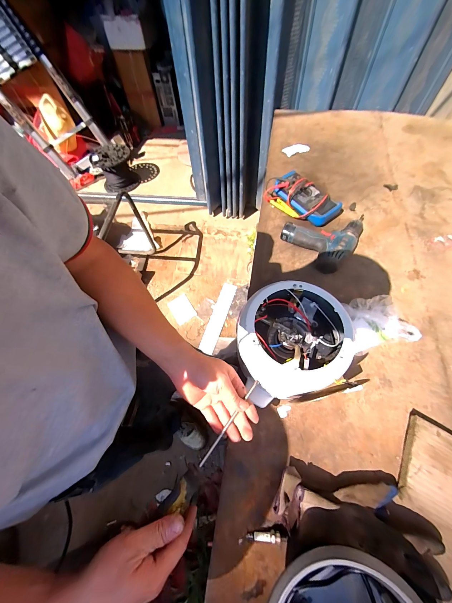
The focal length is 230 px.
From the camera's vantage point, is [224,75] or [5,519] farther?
[224,75]

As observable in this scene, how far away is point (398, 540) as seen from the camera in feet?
1.092

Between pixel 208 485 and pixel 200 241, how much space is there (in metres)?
1.433

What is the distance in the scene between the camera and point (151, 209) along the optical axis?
69.16 inches

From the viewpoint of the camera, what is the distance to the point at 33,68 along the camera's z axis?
1.670 meters

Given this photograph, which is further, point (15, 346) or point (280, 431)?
point (280, 431)

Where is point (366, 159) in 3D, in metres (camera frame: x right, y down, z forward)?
(0.477, -0.481, 0.781)

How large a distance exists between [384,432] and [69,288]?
0.563m

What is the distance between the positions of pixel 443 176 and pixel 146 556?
3.802ft

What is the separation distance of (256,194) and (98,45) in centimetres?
183.9

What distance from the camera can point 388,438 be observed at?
1.393 feet

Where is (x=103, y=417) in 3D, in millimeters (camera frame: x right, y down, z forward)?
(-166, 158, 312)

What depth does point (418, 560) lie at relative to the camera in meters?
0.330

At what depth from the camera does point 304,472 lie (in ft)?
1.318

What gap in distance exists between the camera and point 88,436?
299mm

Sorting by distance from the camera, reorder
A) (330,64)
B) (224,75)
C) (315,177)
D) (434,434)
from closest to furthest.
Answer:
(434,434) < (315,177) < (330,64) < (224,75)

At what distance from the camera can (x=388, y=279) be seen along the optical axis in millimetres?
584

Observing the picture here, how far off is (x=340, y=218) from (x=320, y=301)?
38.7 cm

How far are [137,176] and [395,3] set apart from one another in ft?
6.170

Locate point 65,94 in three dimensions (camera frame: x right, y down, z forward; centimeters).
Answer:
(-123.4, -159.7, 177.8)

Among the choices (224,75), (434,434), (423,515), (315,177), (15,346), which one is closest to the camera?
(15,346)

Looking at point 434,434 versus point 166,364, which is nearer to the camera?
point 166,364

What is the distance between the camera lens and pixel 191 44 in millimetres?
1058
